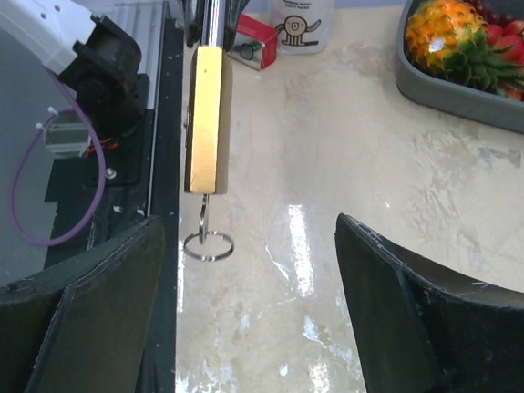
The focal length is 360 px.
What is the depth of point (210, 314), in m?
0.380
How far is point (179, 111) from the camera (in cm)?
53.1
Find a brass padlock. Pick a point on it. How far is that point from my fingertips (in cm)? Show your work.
Where the fingertips would meet: pixel (248, 222), depth ≈ 14.9 cm
Brass padlock: pixel (211, 71), depth ≈ 11.9 cm
Ahead = object depth - fingertip depth = 11.9 - 14.9 = -3.0 cm
Right of the fingertips ≈ -1.2 cm
Down from the fingertips ≈ -5.4 cm
Straight-line distance = √(ahead² + right² + down²) = √((-3.0)² + (-1.2)² + (-5.4)²) = 6.3 cm
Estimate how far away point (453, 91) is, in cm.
47.1
